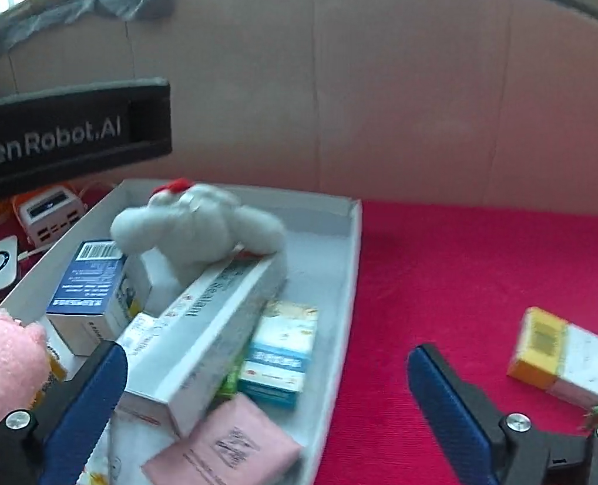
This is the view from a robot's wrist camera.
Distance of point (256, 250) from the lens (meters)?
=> 0.256
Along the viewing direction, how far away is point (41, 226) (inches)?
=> 12.4
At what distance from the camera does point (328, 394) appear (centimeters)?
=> 17.7
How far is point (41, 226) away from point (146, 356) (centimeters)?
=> 25.5
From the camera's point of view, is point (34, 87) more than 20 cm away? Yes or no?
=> yes
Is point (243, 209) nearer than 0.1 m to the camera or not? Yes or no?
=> no
